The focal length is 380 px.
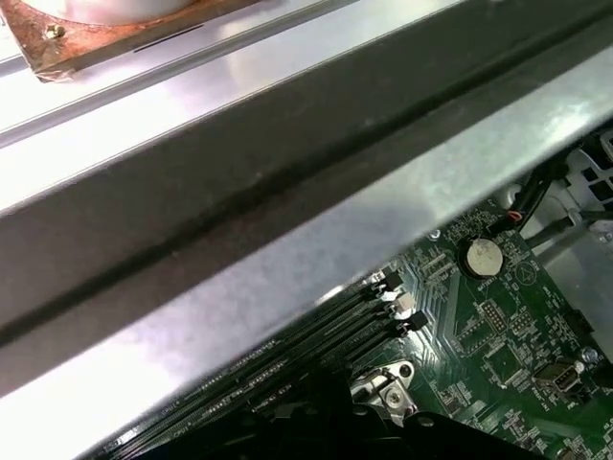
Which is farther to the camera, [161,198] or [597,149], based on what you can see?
[597,149]

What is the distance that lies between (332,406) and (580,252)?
197mm

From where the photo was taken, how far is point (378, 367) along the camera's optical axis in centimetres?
17.7

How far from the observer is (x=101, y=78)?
0.214m

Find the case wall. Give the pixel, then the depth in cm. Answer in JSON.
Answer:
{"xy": [288, 192], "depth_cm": 3.3}

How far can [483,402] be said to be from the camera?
182 mm

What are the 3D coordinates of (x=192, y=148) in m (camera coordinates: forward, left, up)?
(0.031, 0.009, 0.007)

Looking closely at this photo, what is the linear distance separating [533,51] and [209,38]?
0.754 ft

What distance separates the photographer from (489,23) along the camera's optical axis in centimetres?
3.9

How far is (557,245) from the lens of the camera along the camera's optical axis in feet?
0.738

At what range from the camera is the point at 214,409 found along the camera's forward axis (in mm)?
164

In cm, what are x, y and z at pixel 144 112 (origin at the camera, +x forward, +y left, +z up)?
(21.4, 9.1, 6.9)

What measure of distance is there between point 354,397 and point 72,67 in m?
0.229

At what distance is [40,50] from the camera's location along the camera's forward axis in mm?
204

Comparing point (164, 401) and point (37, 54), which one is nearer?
point (164, 401)

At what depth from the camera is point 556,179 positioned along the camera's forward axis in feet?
0.769

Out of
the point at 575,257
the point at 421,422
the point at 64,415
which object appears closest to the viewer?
the point at 64,415
